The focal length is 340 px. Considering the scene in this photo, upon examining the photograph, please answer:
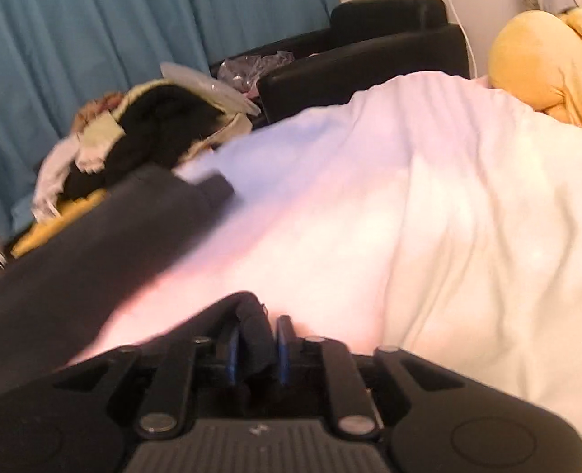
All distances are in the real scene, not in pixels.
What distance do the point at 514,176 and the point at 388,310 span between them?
0.158 m

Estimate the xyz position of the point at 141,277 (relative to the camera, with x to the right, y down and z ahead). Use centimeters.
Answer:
(-10.9, 3.0, 22.8)

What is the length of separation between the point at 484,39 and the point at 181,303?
42.56 inches

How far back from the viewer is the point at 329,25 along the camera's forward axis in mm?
1310

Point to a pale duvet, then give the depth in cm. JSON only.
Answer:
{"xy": [424, 207], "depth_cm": 21.3}

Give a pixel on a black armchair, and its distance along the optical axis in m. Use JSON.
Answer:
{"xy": [369, 58], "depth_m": 0.694}

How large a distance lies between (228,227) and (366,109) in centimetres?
21.5

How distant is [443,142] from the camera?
0.271 meters

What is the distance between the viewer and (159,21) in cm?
101.4

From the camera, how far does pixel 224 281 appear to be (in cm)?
21.6

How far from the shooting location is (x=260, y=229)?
9.58 inches

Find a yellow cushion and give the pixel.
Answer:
(555,58)

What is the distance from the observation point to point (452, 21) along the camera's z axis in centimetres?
82.0

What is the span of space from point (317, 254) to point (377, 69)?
677 millimetres

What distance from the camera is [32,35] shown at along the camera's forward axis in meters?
0.792

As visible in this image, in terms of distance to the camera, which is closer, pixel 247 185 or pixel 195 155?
pixel 247 185

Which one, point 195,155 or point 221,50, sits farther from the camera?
point 221,50

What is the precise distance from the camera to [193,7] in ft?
3.409

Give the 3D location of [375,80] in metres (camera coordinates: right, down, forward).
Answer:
(0.209, -0.373, 0.728)

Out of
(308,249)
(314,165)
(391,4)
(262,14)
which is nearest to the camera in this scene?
(308,249)
